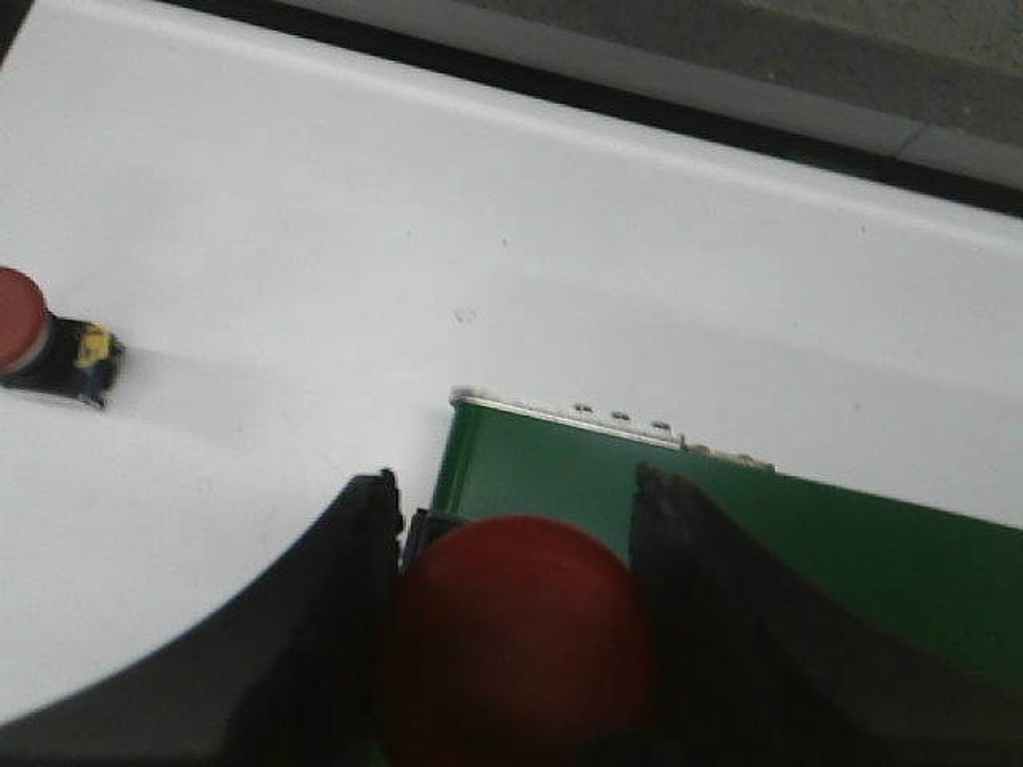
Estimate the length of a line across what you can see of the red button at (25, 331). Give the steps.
Physical size ~ 2.9 cm
Edges: (25, 275), (25, 365)
Size in pixels = 365 - 275 = 90 px
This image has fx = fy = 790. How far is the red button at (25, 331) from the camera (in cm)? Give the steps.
Depth = focal length * physical size / size in pixels = 790 * 2.9 / 90 = 25.5 cm
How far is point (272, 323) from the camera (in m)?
0.337
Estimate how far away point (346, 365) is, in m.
0.336
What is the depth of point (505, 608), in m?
0.101
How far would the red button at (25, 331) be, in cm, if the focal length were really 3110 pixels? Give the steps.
Depth = focal length * physical size / size in pixels = 3110 * 2.9 / 90 = 100.2 cm
